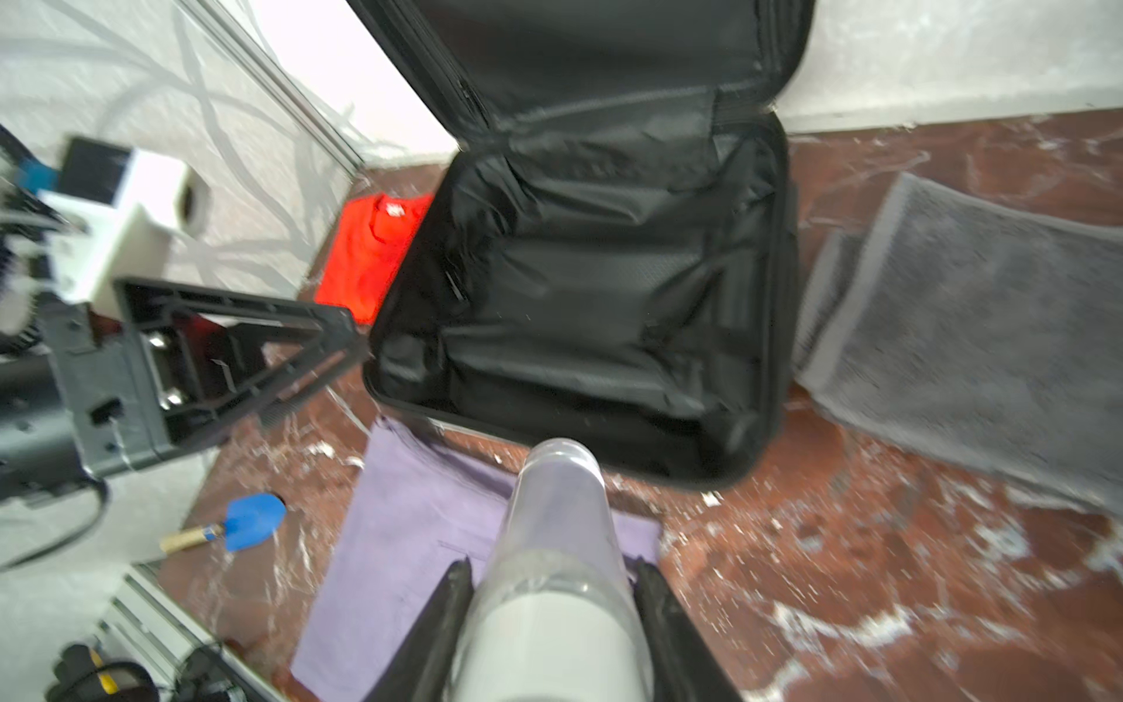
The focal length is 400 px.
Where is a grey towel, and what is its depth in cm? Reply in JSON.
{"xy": [965, 357], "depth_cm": 29.6}
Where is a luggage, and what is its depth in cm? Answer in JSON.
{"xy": [590, 305], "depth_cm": 45.1}
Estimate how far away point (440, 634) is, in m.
0.07
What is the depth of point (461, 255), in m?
0.50
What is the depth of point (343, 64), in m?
0.61
